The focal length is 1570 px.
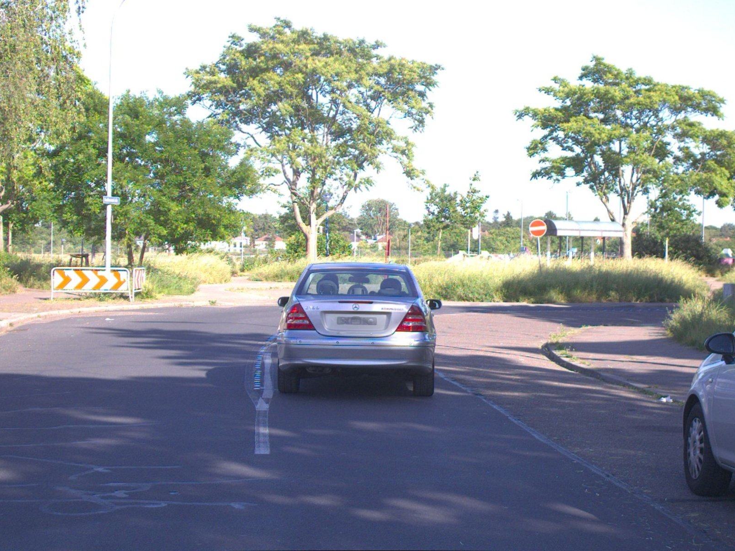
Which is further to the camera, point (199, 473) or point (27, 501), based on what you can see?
point (199, 473)

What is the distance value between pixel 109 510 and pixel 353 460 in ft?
9.05

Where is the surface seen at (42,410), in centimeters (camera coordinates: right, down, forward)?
(-312, 129, 1511)

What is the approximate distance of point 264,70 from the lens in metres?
72.1

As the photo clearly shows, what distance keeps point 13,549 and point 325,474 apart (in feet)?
10.9

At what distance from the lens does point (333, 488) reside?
401 inches

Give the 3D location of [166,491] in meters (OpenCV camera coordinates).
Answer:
(-1.29, 1.37, 10.09)

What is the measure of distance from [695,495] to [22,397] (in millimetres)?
8570

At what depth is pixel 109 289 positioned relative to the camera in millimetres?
43081

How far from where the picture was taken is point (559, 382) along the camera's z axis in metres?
19.5

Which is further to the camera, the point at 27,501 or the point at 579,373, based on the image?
the point at 579,373

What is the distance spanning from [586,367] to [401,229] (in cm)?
5055

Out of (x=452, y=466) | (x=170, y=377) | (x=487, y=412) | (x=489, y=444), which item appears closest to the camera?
(x=452, y=466)

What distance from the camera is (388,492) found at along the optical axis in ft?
33.1

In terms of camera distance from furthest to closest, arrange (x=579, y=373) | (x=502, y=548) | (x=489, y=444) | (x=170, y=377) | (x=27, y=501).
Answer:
(x=579, y=373)
(x=170, y=377)
(x=489, y=444)
(x=27, y=501)
(x=502, y=548)

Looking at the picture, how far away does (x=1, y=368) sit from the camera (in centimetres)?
2052

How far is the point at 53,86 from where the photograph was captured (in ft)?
159

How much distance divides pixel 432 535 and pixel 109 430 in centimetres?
551

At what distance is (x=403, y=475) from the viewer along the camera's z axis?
1088 cm

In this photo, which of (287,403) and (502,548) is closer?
(502,548)

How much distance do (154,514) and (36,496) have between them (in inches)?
41.8

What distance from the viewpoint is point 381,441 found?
12.8m

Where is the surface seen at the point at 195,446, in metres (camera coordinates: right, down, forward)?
(-1.35, 1.33, 12.34)
